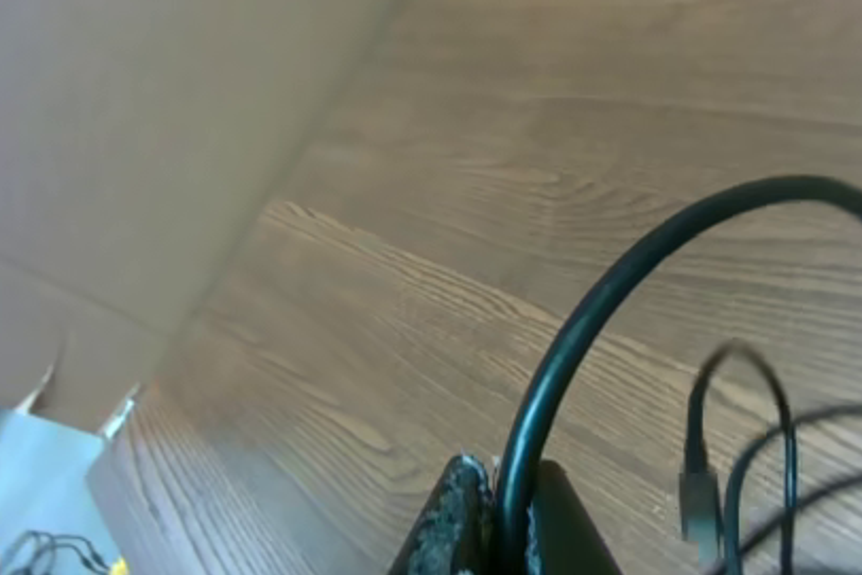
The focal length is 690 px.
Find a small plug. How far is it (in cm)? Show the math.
Pixel: (701, 508)
Edge pixels: (697, 471), (702, 556)
Span in pixels = √((702 − 697)² + (556 − 471)²) = 85 px
Physical span ≈ 4.9 cm
Depth = focal length × physical span ÷ span in pixels = 690 × 4.9 ÷ 85 = 39.8 cm
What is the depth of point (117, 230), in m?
0.83
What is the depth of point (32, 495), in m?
2.76
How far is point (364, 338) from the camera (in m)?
0.69
